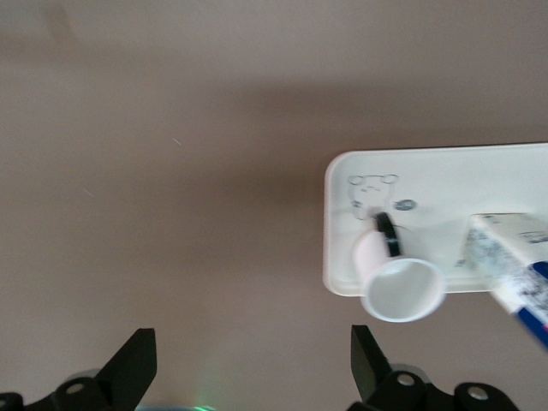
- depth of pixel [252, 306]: 51cm
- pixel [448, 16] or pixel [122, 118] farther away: pixel [122, 118]
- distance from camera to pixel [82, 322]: 53cm
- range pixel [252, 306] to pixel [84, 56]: 39cm
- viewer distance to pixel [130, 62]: 36cm
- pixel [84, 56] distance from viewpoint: 35cm
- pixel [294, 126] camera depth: 38cm
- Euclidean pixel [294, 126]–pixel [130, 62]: 19cm
